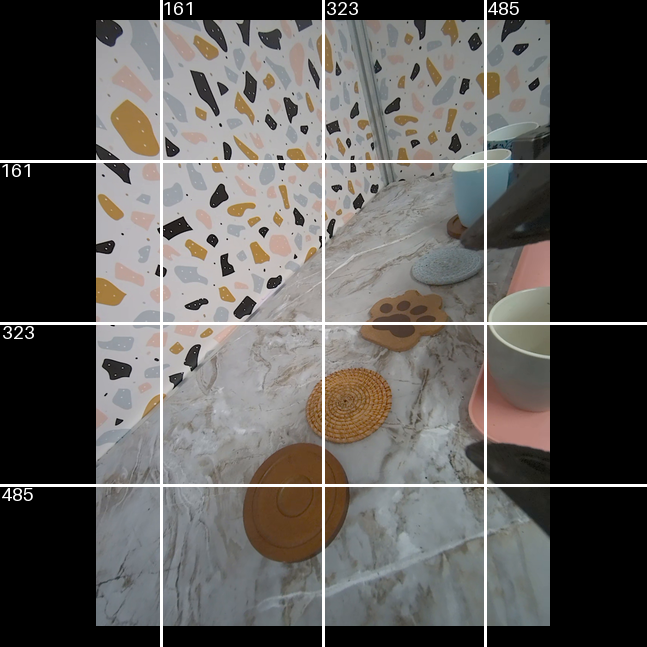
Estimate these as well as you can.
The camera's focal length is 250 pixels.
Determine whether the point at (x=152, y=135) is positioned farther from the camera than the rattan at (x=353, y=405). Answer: Yes.
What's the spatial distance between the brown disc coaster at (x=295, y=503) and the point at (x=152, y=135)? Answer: That's roughly 569mm.
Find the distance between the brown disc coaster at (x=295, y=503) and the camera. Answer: 248mm.
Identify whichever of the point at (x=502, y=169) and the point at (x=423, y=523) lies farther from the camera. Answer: The more distant is the point at (x=502, y=169).
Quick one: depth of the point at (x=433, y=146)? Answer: Maybe 801mm.
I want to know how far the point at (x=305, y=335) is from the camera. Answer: Its depth is about 456mm.
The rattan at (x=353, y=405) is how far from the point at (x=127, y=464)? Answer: My estimate is 339mm.
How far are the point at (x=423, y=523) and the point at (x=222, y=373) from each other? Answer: 367mm
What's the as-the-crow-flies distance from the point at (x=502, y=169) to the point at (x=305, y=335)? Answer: Straight line: 402mm.
